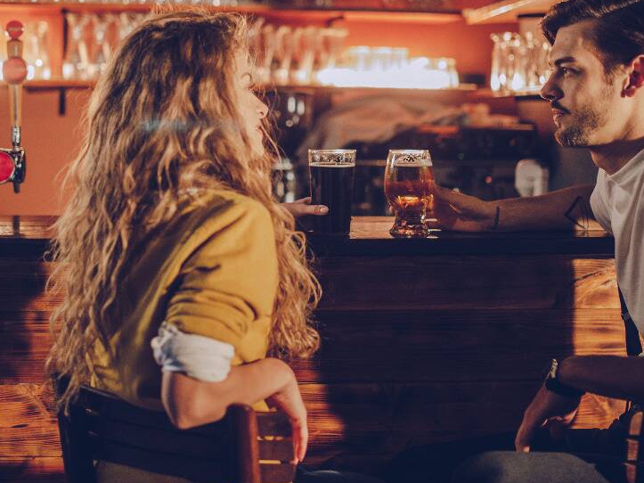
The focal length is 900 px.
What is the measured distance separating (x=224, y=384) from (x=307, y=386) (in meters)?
0.72

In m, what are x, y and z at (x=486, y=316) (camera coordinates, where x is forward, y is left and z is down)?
(1.78, -0.33, 0.15)

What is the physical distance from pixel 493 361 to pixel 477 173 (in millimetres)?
2679

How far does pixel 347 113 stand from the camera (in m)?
4.43

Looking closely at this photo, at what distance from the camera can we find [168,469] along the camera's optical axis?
1.07 metres

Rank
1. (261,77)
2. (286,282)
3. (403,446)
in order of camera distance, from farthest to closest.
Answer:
(261,77) → (403,446) → (286,282)

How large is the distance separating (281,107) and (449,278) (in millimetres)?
2780

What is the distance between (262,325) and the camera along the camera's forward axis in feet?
3.68

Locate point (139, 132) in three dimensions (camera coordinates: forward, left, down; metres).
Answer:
(1.20, 0.24, -0.14)

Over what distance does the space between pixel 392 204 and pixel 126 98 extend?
2.48 feet

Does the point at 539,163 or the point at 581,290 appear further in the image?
the point at 539,163

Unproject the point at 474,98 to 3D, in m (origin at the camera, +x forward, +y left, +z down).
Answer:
(4.63, -0.79, -0.74)

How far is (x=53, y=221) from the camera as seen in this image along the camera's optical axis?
205cm

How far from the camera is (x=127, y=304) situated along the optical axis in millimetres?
1126

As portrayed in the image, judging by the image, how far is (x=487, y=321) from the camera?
1.78 metres

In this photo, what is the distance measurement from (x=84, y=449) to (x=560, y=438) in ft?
2.48

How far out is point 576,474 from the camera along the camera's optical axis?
1293 mm

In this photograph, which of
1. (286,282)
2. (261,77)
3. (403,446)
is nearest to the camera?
(286,282)

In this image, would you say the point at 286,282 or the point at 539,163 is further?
the point at 539,163

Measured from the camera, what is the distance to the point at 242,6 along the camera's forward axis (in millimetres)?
4289

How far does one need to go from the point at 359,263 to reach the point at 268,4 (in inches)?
112

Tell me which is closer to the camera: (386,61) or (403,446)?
(403,446)

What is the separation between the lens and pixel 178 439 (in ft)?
3.46
